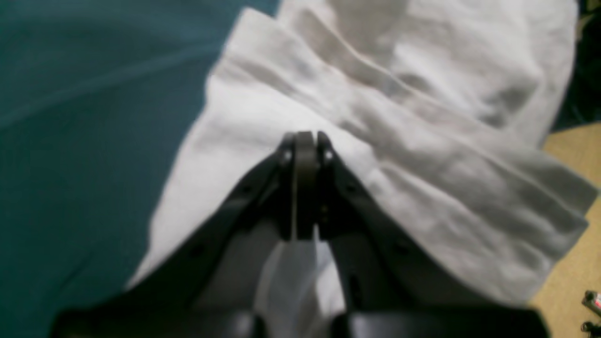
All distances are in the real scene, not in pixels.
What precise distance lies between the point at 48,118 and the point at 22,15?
0.075 metres

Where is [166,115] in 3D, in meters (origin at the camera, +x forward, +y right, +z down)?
(0.172, -0.094, -0.038)

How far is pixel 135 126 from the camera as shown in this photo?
0.553 feet

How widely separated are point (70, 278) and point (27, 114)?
109 mm

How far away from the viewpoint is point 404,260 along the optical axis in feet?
0.197

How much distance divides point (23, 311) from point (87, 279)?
1.61 inches

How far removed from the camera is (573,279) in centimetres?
100.7

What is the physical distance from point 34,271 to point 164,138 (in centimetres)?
11.2

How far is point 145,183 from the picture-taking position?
16.6 centimetres

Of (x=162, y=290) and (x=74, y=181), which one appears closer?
(x=162, y=290)

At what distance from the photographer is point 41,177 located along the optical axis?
0.523 ft

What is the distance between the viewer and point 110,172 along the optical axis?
0.539 feet

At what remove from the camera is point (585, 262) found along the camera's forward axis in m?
1.021

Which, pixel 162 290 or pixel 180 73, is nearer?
pixel 162 290

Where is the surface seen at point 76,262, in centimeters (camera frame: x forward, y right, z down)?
(15.7, -14.3, 5.7)

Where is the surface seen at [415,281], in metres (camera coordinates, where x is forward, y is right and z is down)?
(0.055, 0.024, 0.024)

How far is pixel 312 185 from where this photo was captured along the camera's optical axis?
4.01 inches

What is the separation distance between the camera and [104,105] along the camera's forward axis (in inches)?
6.60

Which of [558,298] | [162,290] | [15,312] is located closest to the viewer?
[162,290]

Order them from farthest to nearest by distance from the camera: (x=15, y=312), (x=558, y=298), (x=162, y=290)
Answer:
(x=558, y=298) → (x=15, y=312) → (x=162, y=290)

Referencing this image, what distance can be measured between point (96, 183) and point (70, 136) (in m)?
0.036

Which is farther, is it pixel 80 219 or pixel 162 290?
pixel 80 219

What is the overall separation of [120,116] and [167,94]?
1.32 inches
